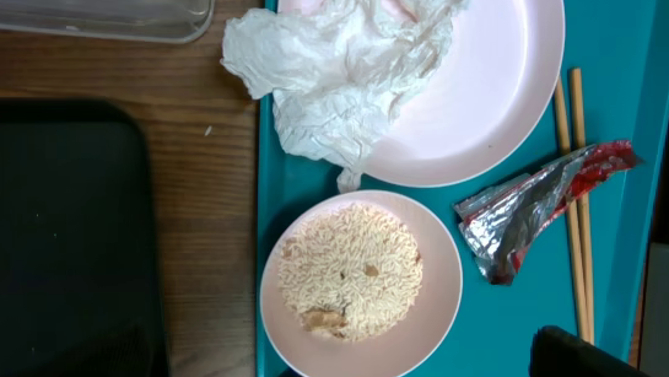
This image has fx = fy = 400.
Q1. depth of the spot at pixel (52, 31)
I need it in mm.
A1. About 215 millimetres

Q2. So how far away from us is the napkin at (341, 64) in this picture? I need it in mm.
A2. About 236 millimetres

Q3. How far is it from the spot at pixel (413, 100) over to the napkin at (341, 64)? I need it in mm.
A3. About 54 millimetres

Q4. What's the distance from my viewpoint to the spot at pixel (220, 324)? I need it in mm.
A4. About 261 millimetres

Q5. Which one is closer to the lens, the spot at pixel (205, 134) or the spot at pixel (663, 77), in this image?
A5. The spot at pixel (205, 134)

